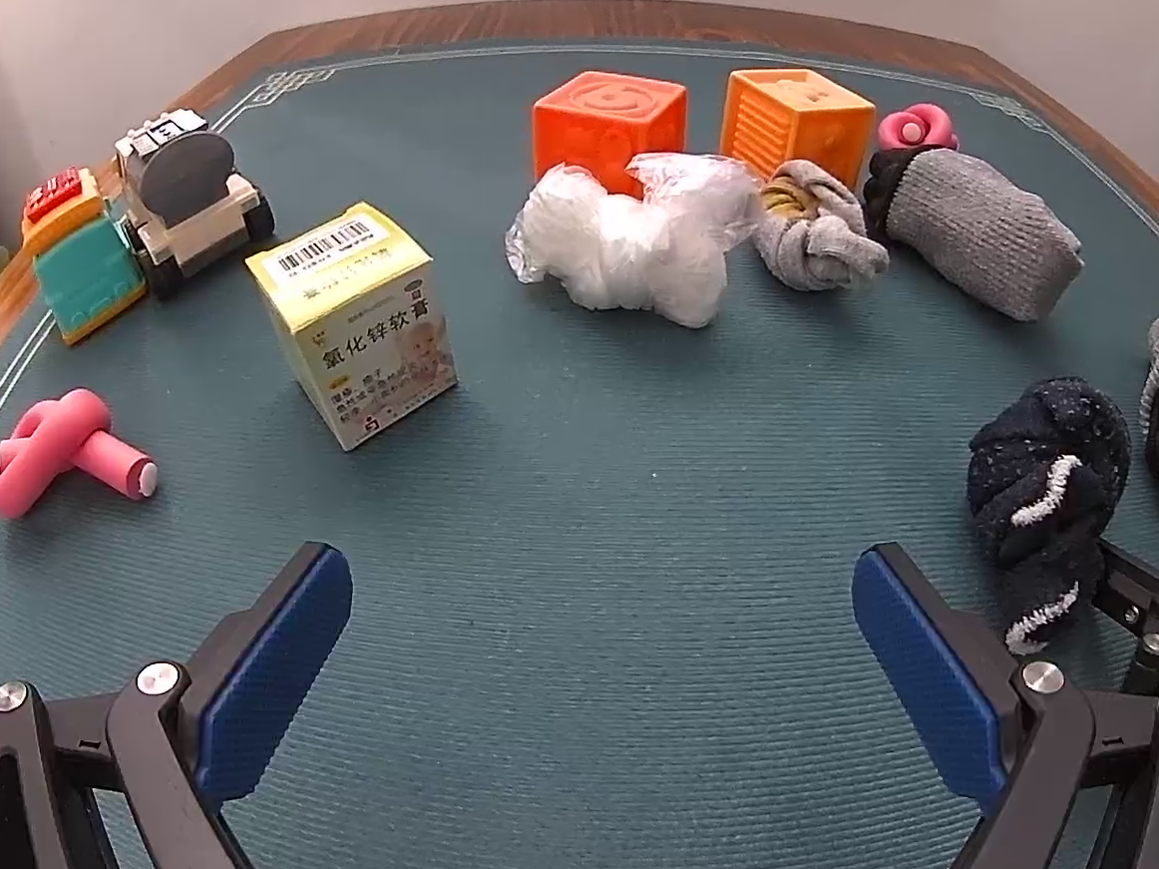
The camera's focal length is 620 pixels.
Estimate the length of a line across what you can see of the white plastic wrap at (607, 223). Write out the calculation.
Physical span ≈ 7.6 cm
Endpoints: (523, 208), (734, 247)
Span in the image = √((734 - 523)² + (247 - 208)²) = 215 px
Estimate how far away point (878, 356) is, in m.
0.22
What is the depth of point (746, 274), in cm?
25.0
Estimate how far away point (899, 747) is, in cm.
11.7
